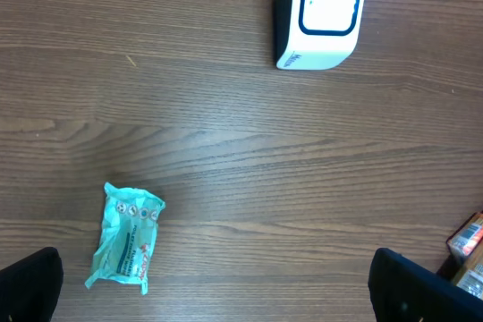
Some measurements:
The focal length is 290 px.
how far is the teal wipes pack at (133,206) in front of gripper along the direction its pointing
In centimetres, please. 22.0
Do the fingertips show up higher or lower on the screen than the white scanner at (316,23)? lower
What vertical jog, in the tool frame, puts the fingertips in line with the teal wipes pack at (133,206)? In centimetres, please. down by 13.0
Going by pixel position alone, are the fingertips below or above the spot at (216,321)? above
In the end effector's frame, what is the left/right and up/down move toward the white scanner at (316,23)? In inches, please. right by 4.8 and up by 2.7
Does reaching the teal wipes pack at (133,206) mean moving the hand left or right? left
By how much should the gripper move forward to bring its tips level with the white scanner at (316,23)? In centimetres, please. 30.3
